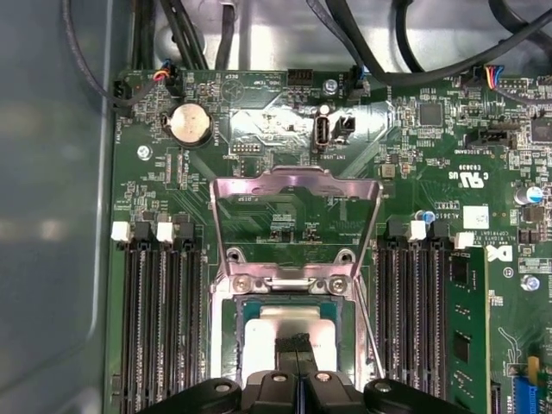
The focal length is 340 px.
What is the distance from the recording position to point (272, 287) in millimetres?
165

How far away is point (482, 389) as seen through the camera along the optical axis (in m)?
0.137

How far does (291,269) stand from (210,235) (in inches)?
1.73

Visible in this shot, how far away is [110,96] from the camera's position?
15.5cm

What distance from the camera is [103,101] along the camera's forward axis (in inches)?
6.60

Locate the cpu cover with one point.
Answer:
(297, 182)

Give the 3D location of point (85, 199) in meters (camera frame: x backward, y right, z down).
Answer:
(-0.155, -0.086, -0.005)

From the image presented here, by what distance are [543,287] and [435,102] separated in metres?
0.108

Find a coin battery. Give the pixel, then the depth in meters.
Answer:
[187,124], 0.169 meters

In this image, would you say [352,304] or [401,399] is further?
[352,304]

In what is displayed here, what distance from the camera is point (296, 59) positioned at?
0.629 feet

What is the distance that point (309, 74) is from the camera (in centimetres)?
17.4

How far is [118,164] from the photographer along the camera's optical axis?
174 mm

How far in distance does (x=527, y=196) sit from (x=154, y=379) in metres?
0.202

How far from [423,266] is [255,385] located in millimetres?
103

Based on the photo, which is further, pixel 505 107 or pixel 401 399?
pixel 505 107

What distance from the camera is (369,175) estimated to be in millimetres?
173

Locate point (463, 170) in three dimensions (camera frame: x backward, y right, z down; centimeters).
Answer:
(-17.4, 9.7, -2.1)

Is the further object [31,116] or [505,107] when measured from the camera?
[505,107]
